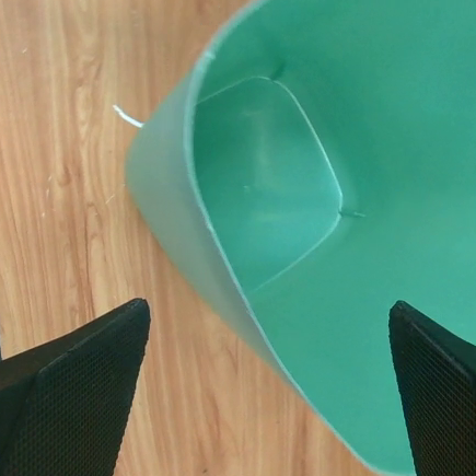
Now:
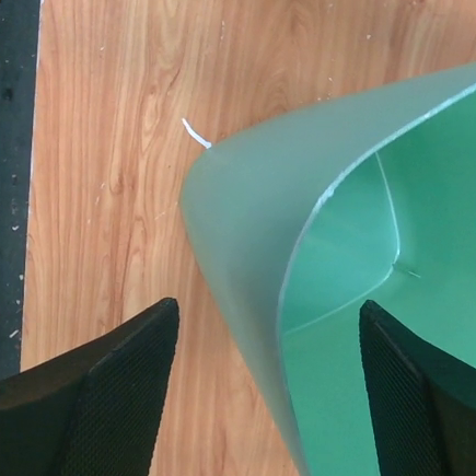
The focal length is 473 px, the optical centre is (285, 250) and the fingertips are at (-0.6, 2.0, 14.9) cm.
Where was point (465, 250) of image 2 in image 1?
[395, 177]
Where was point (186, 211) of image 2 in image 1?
[133, 191]
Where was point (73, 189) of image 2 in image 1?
[22, 186]
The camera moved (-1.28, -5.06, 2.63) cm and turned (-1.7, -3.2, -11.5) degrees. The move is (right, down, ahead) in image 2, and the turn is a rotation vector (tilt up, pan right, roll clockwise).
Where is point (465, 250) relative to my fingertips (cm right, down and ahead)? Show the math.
Match in image 1: (395, 177)
Lens distortion: small
With the camera's turn undone = (395, 177) rotated by (1.7, 3.2, 11.5) degrees = (438, 188)
Shift in y = 188 - 250 = -62 px
Pixels from centre = 188 - 250 = -62 px
Depth = (focal length * move down - pixels from centre * move ahead) / shift = (473 * (-5.06) - (-62) * 2.63) / (-62) = (-2393.38 - (-163.06)) / (-62) = -2230.32 / (-62) = 36.0 cm
Right of the camera = (x - centre x) * depth / focal length = (465 - 285) * 36.0 / 473 = 13.7 cm
Down from the camera = (y - centre y) * depth / focal length = (250 - 250) * 36.0 / 473 = 0.0 cm
From the fingertips = (right, down, depth) - fingertips = (13.7, 0.0, 36.0) - (-0.6, 2.0, 14.9) = (14.3, -2.0, 21.1) cm
Would closing now pinch that exact spot? no
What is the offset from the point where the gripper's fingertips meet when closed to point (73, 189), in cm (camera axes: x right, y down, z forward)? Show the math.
Match in image 1: (22, 186)
Lens distortion: small
With the camera's turn undone = (22, 186) rotated by (1.7, 3.2, 11.5) degrees = (73, 126)
Shift in y = 126 - 189 = -63 px
Pixels from centre = 126 - 250 = -124 px
Depth = (focal length * move down - pixels from centre * move ahead) / shift = (473 * (-5.06) - (-124) * 2.63) / (-63) = (-2393.38 - (-326.12)) / (-63) = -2067.26 / (-63) = 32.8 cm
Right of the camera = (x - centre x) * depth / focal length = (73 - 285) * 32.8 / 473 = -14.7 cm
Down from the camera = (y - centre y) * depth / focal length = (189 - 250) * 32.8 / 473 = -4.2 cm
From the fingertips = (right, down, depth) - fingertips = (-14.7, -4.2, 32.8) - (-0.6, 2.0, 14.9) = (-14.1, -6.2, 17.9) cm
Would closing now pinch that exact spot? no
